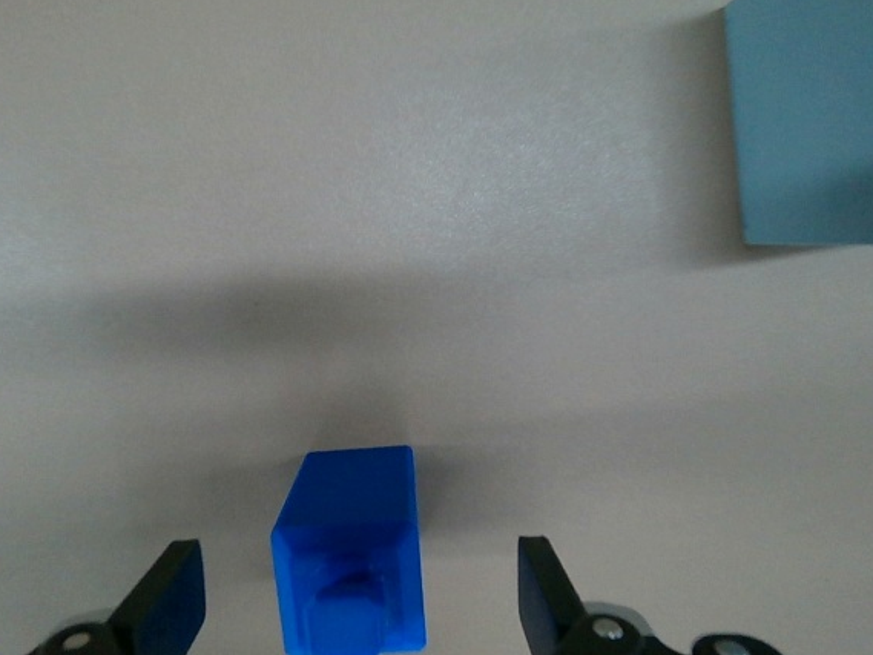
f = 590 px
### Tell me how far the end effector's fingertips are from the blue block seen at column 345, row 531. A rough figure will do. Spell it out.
Twenty-six millimetres

